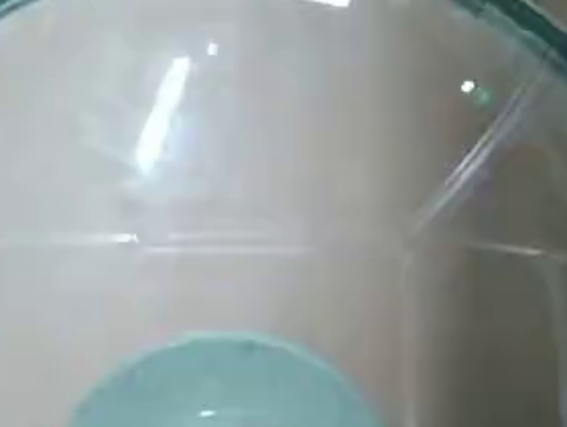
Input: How far away does the spot at x=500, y=78 sit from the point where this was shot?
A) 355 mm
B) 611 mm
C) 206 mm
Output: C) 206 mm
Input: If I drew a straight line from the spot at x=202, y=125 to the spot at x=500, y=78, how long would it be?
A) 86 mm
B) 122 mm
C) 61 mm
D) 173 mm
Output: A) 86 mm
Input: Is the spot at x=200, y=116 less than 500 mm from the camera?
A) No
B) Yes
Output: B) Yes
Input: Measure how far the spot at x=82, y=72 and the spot at x=200, y=116 are from each other.
A) 23 mm
B) 65 mm
C) 38 mm
D) 110 mm
Output: C) 38 mm
Input: Of the spot at x=511, y=322 and the spot at x=11, y=157, which sits deeper in the scene?
A) the spot at x=511, y=322
B) the spot at x=11, y=157
Output: A) the spot at x=511, y=322
